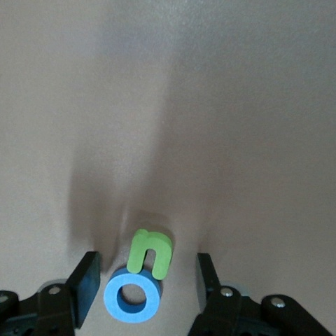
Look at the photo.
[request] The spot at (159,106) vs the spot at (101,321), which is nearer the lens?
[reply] spot at (159,106)
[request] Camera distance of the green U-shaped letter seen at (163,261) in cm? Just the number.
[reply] 15.0
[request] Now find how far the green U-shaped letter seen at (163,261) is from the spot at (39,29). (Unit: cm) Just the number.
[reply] 14.0
